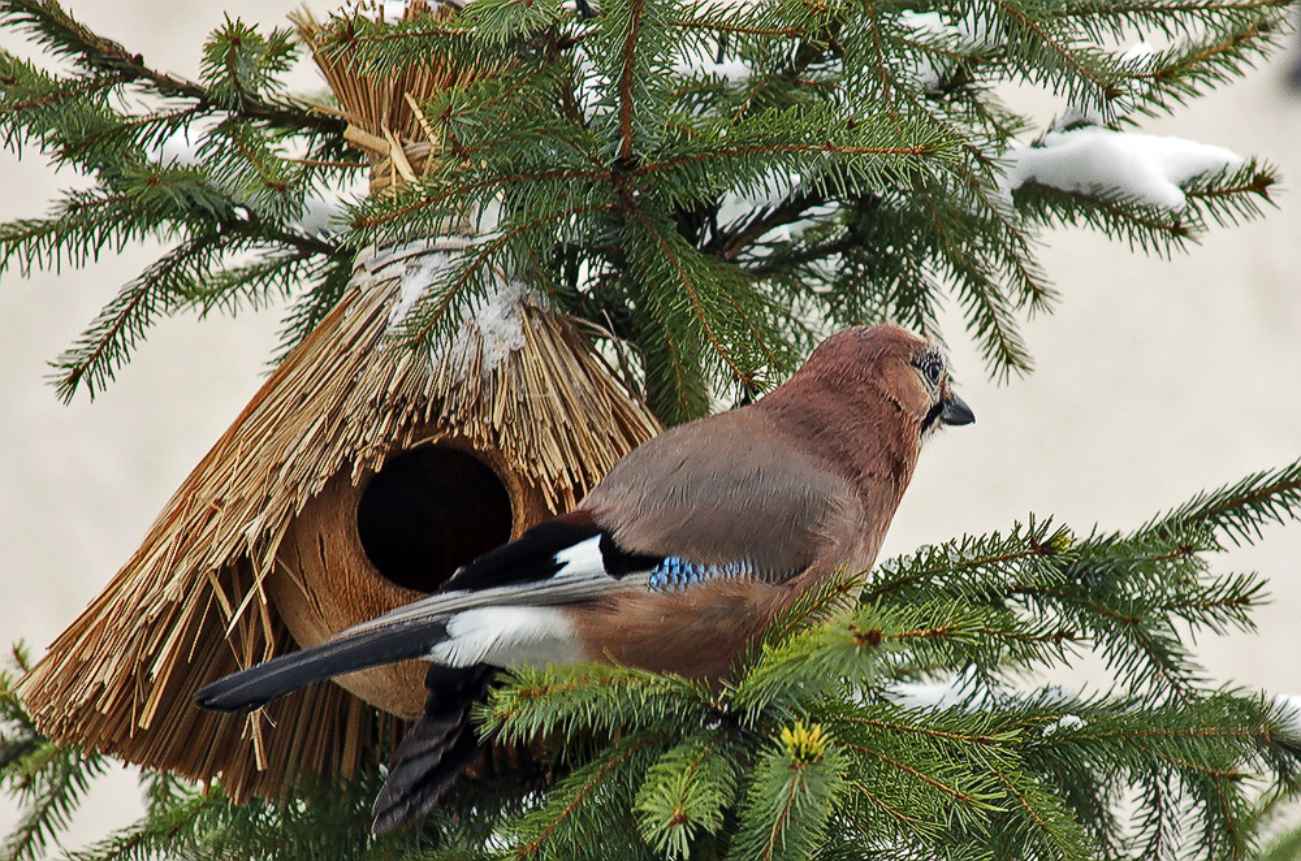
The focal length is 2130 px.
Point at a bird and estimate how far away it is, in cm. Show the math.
Location: (657, 552)
Opposite edges: (208, 708), (950, 389)
Span in pixels = sqrt((950 - 208)^2 + (708 - 389)^2) = 808 px
True span ≈ 31.5 cm
Distance = focal length * true span / span in pixels = 2130 * 31.5 / 808 = 83.0 cm
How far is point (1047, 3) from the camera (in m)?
0.903
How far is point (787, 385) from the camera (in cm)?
90.6
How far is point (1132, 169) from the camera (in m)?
0.973
